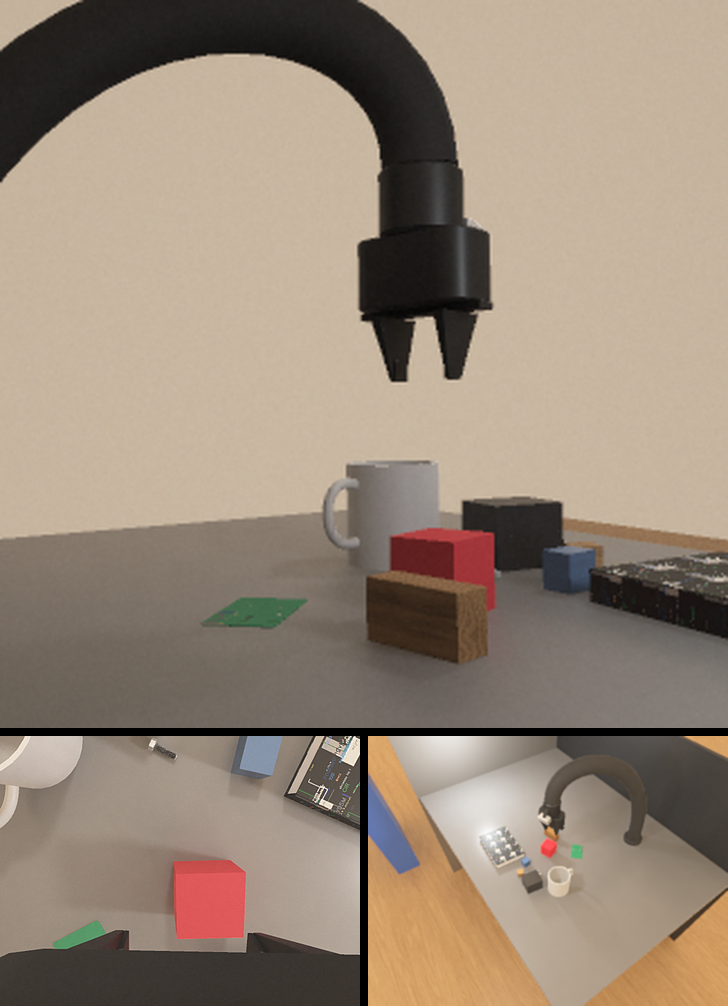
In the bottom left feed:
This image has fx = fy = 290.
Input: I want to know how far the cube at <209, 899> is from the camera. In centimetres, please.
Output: Somewhere near 23 cm.
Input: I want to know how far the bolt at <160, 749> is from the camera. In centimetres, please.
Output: Somewhere near 25 cm.
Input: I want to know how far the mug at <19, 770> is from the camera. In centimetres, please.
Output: Somewhere near 18 cm.
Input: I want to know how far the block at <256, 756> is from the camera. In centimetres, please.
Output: Somewhere near 23 cm.
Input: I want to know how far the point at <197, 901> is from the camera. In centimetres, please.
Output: Somewhere near 23 cm.
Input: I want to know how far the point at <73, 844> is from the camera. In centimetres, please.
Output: Somewhere near 27 cm.
